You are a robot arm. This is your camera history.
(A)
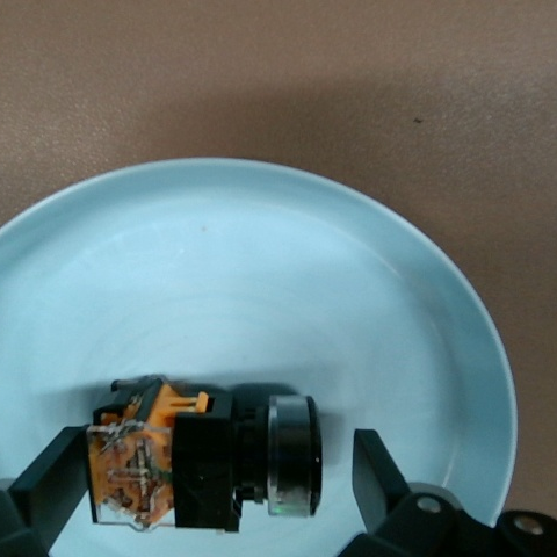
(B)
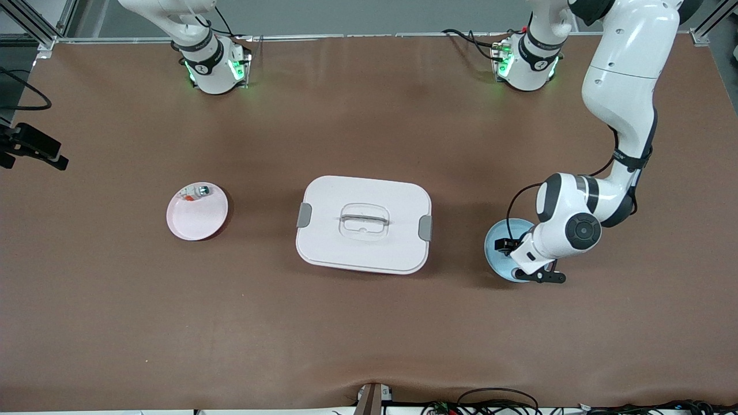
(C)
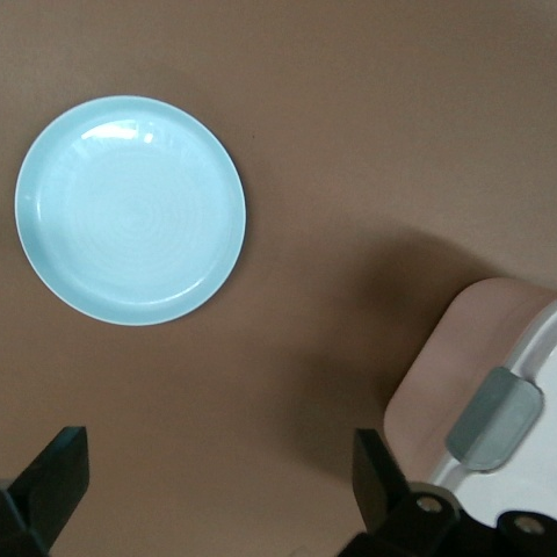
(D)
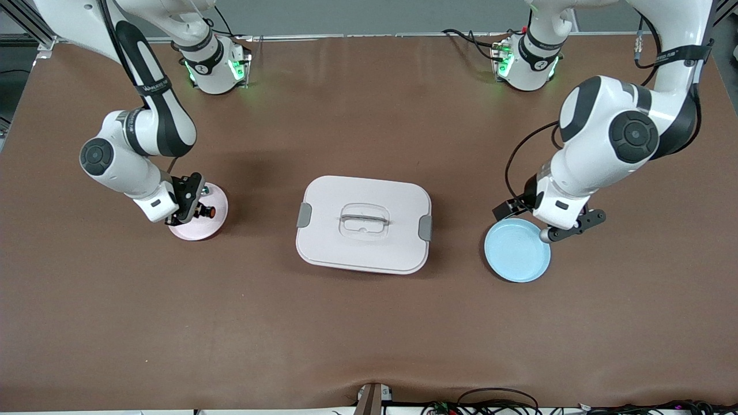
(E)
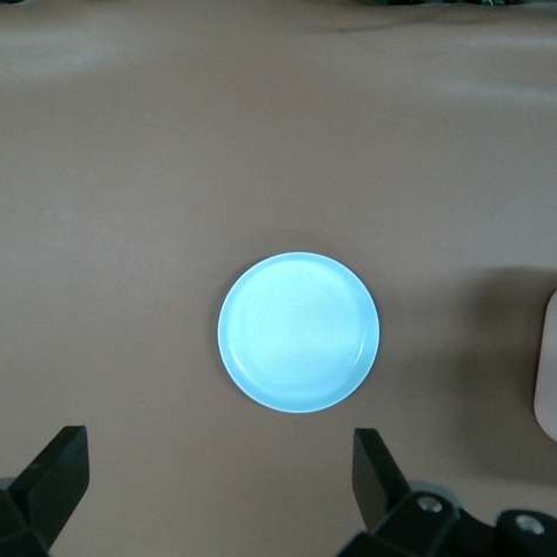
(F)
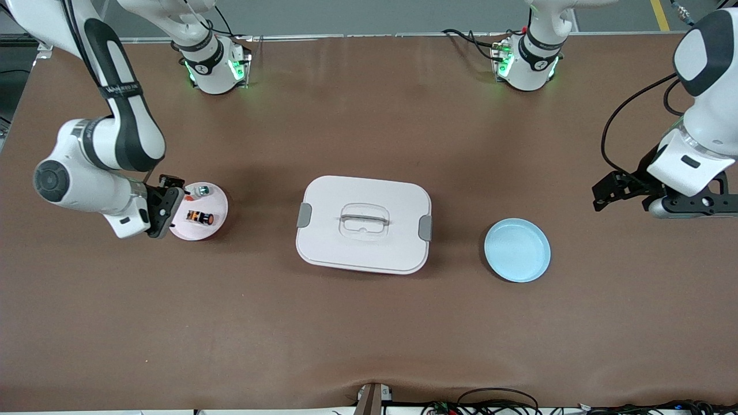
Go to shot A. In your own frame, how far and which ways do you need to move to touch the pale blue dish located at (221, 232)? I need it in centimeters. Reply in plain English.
The pale blue dish located at (221, 232) is 0.2 centimeters to the right, 8.0 centimeters up and 2.4 centimeters back.
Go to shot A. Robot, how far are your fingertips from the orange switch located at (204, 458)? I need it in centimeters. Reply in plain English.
4.2 centimeters.
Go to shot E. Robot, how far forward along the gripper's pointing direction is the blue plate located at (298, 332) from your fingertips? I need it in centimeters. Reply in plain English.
About 36.7 centimeters.
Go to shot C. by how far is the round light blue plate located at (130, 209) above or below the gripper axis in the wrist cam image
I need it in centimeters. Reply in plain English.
Nudge it 10.5 centimeters up.
